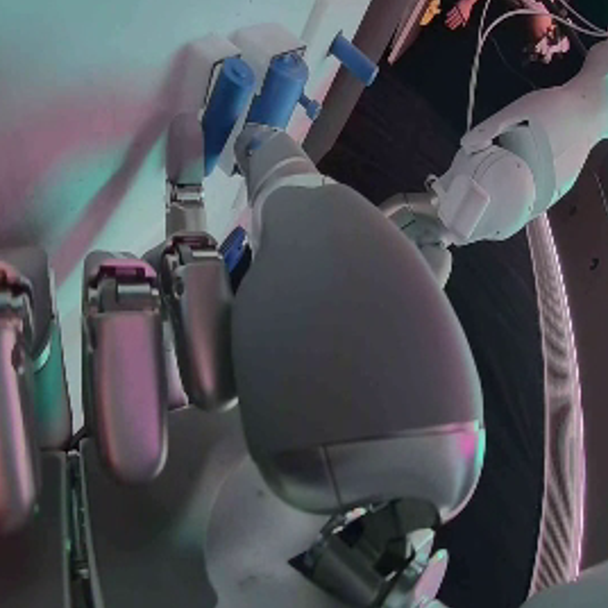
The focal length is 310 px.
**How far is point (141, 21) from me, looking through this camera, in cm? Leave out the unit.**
6.4

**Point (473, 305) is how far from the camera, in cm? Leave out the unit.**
161.5

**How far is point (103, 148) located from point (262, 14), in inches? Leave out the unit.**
3.5

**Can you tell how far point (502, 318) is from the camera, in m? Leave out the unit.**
1.736

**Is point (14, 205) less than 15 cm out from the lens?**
Yes

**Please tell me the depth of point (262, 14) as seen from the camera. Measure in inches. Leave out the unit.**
4.5

